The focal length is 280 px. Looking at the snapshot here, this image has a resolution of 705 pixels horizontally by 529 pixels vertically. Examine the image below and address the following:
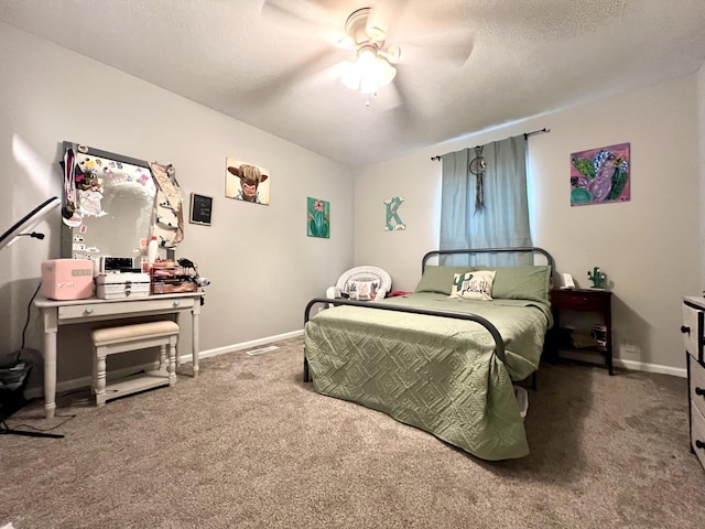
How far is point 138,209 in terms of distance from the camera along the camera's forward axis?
7.69 feet

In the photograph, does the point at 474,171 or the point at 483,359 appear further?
the point at 474,171

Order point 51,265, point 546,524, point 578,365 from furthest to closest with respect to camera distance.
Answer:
point 578,365, point 51,265, point 546,524

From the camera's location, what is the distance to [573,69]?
2.20 m

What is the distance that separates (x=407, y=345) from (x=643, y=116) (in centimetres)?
296

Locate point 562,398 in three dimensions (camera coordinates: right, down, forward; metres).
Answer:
(1.44, 0.92, 1.92)

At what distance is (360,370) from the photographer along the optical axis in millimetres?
1783

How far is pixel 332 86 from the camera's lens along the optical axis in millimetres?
2410

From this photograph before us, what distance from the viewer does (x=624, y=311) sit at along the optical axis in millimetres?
2523

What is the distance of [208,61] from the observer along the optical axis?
2141 millimetres

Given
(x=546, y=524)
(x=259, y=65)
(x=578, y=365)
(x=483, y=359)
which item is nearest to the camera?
(x=546, y=524)

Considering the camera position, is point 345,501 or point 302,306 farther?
point 302,306

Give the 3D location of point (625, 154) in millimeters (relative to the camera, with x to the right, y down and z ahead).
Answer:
(2448, -984, 2520)

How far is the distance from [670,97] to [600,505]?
3156 millimetres

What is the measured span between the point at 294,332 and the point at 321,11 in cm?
313

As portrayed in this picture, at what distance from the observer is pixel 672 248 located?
2338 millimetres

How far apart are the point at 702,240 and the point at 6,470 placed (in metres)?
4.47

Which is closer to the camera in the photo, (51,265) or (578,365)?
(51,265)

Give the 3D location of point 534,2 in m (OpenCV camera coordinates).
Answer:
(1.05, -1.51, 1.62)

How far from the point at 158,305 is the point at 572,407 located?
2.90 m

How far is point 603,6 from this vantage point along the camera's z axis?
163 centimetres

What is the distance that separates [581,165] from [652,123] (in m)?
0.54

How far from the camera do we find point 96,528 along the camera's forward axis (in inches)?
37.1
